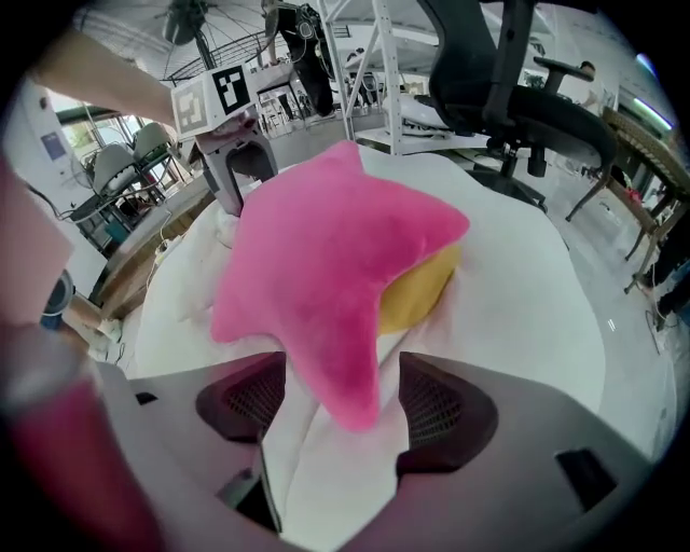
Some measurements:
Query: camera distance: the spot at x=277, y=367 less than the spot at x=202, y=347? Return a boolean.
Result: true
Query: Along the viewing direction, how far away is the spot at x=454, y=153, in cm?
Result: 91.0 cm
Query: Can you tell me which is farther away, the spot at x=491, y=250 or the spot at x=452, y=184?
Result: the spot at x=452, y=184
